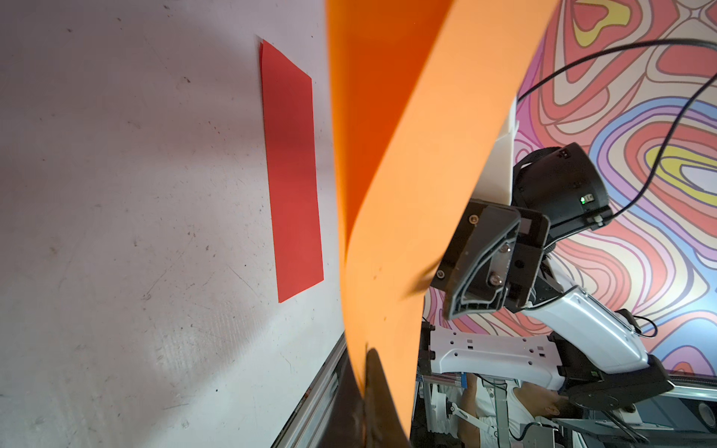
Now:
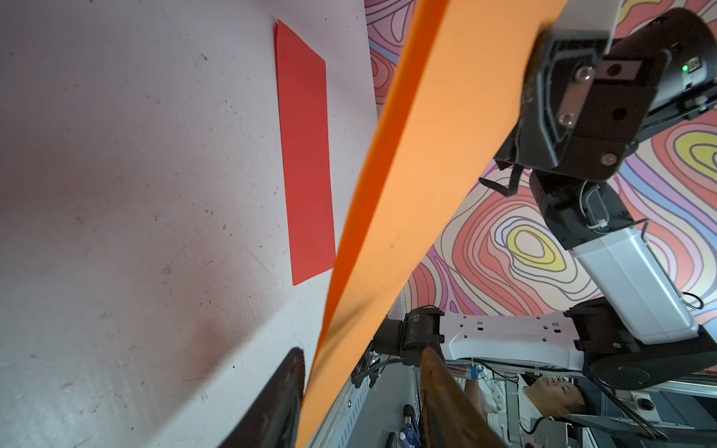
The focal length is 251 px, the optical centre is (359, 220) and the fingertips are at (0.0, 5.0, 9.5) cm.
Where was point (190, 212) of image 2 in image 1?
[171, 236]
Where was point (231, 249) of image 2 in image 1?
[214, 270]
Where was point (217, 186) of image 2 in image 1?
[200, 207]
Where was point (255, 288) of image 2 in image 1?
[239, 308]
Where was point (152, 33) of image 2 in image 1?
[133, 59]
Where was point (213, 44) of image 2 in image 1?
[196, 67]
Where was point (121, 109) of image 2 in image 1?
[99, 136]
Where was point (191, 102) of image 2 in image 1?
[173, 125]
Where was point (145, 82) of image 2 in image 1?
[125, 108]
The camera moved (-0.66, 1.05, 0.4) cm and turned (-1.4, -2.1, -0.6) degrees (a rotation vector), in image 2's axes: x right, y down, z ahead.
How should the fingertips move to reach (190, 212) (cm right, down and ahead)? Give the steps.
In image 1: (171, 236)
Lens distortion: small, but non-square pixels can throw off triangulation
Depth ≈ 19.4 cm
Right of the camera = (x − centre x) × depth ÷ focal length = (190 − 359) × 19.4 ÷ 251 = -13.1 cm
Down from the camera = (y − centre y) × depth ÷ focal length = (212 − 220) × 19.4 ÷ 251 = -0.6 cm
From the fingertips = (right, down, depth) − fingertips = (-13.1, -0.6, 19.4) − (0.0, 5.0, 9.5) = (-13.1, -5.6, 9.9) cm
Between the fingers? no
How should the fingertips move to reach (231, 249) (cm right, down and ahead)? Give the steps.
In image 1: (214, 270)
Lens distortion: small, but non-square pixels can throw off triangulation
Depth ≈ 22.7 cm
Right of the camera = (x − centre x) × depth ÷ focal length = (231 − 359) × 22.7 ÷ 251 = -11.6 cm
Down from the camera = (y − centre y) × depth ÷ focal length = (249 − 220) × 22.7 ÷ 251 = 2.6 cm
From the fingertips = (right, down, depth) − fingertips = (-11.6, 2.6, 22.7) − (0.0, 5.0, 9.5) = (-11.6, -2.4, 13.2) cm
Between the fingers? no
